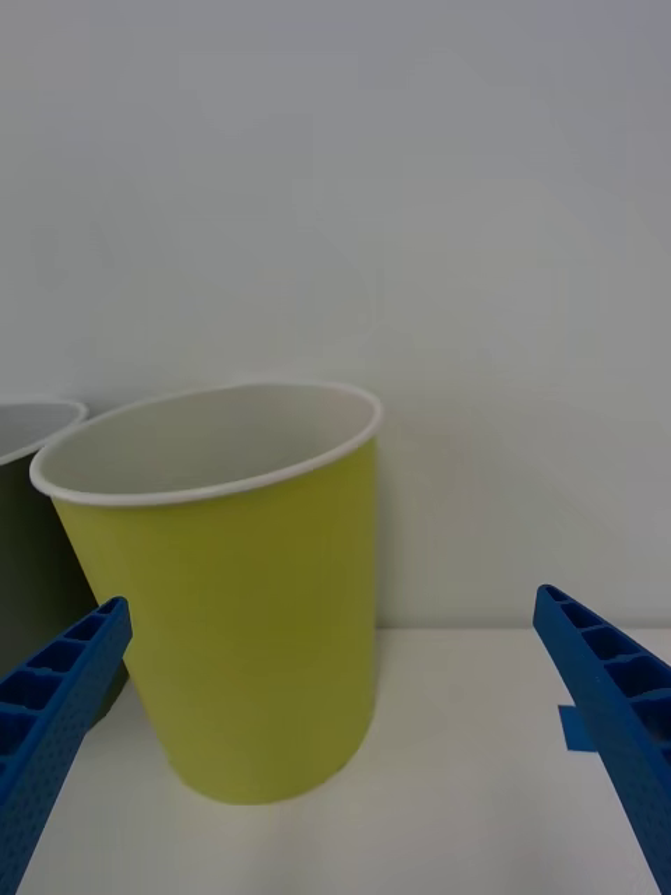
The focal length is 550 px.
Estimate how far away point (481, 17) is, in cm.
33.3
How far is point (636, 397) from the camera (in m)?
0.391
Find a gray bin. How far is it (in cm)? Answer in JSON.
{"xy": [21, 560], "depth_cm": 34.4}
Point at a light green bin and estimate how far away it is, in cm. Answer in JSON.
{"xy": [252, 629], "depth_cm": 28.6}
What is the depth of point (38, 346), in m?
0.452
